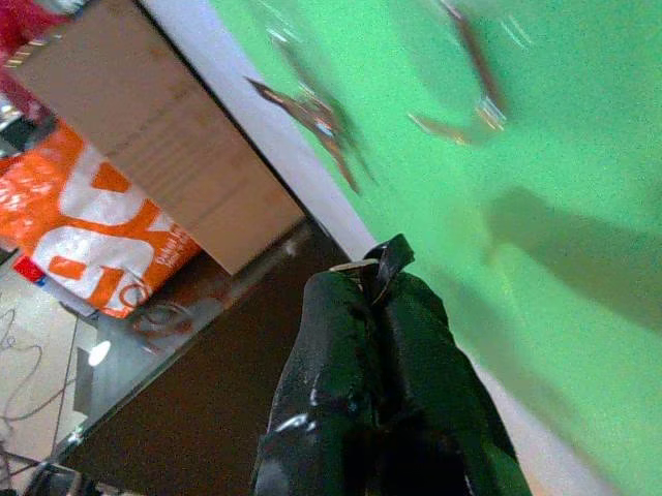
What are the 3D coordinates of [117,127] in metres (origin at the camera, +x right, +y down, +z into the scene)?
(-0.268, -0.147, 0.519)

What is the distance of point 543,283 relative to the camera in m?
0.119

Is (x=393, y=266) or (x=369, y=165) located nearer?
(x=393, y=266)

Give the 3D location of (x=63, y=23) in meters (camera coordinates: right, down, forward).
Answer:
(-0.303, -0.251, 0.470)

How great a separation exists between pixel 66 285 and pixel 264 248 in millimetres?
378

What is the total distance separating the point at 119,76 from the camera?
49.9 cm

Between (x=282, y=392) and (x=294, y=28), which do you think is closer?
(x=282, y=392)

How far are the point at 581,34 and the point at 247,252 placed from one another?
60.9cm

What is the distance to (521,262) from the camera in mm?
120

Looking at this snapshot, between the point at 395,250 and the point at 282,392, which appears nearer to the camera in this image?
the point at 282,392

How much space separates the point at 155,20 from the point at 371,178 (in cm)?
44.0

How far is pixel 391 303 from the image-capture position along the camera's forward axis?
0.079 meters

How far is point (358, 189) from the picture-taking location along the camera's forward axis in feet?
0.697

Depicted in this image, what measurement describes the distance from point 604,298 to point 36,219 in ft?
2.552

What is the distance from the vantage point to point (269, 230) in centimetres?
64.0

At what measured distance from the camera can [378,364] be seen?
6.8cm

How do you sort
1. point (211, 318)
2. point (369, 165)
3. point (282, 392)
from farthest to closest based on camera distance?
point (211, 318) > point (369, 165) > point (282, 392)

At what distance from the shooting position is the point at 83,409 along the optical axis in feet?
2.223

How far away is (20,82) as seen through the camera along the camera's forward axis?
47.4cm

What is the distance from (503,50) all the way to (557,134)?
0.061 feet

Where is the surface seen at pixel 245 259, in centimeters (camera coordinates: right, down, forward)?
(-13.4, 2.3, 64.9)

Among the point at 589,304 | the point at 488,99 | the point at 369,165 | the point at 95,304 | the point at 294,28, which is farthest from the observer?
the point at 95,304

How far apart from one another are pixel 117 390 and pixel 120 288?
0.565 feet
